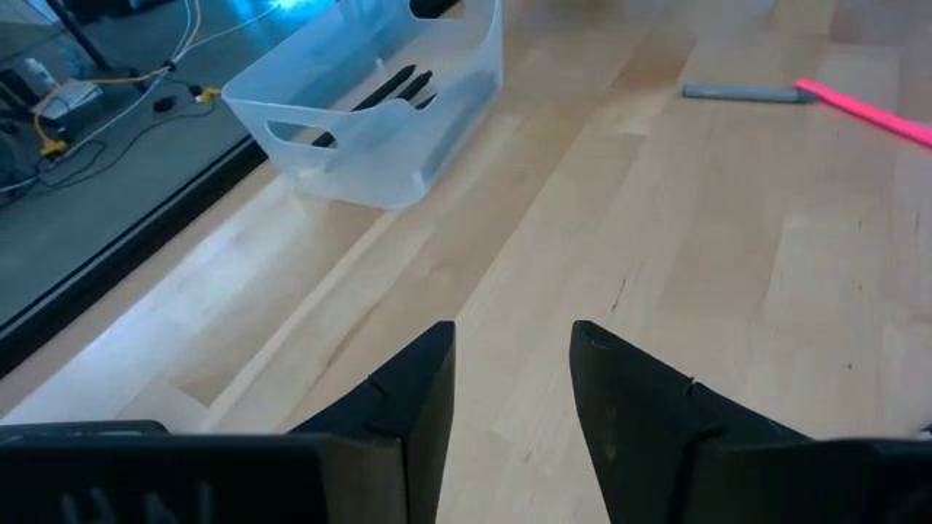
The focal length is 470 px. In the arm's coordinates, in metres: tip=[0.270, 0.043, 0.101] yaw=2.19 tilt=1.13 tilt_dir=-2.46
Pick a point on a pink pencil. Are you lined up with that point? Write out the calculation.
Pink pencil: pixel (849, 104)
Spot straight below the gripper: (531, 508)
Error right in the image ~ 0.234 m
Error up in the image ~ 0.236 m
Image right, in the arm's axes = (cos(yaw), sin(yaw)) = (cos(2.19), sin(2.19)) = (-0.580, 0.814)
Image up, in the arm's axes = (-sin(yaw), cos(yaw)) = (-0.814, -0.580)
Move = error right * image right + error up * image up = 0.234 * (-0.580, 0.814) + 0.236 * (-0.814, -0.580) = (-0.328, 0.054) m
Goal = tip + move = (0.270, 0.043) + (-0.328, 0.054) = (-0.058, 0.097) m
Distance to move = sqrt((-0.328)**2 + 0.054**2) = 0.332 m
Lined up (within 0.02 m)? 0.332 >= 0.02, so no
